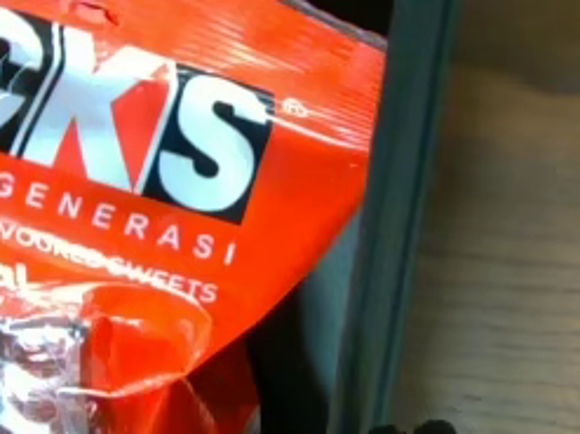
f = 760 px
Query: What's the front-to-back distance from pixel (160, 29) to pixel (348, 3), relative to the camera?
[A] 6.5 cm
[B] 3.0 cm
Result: [B]
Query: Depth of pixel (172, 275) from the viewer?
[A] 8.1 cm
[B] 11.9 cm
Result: [B]
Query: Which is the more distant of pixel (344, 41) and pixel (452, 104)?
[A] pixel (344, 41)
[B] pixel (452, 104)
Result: [B]
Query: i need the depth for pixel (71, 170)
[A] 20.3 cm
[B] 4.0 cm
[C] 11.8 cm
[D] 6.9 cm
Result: [C]
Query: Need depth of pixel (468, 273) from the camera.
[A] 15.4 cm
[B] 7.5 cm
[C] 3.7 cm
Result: [A]
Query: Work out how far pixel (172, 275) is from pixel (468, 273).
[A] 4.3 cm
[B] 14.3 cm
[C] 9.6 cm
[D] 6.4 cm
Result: [D]
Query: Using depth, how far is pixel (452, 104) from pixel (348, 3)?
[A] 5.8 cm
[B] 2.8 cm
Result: [B]
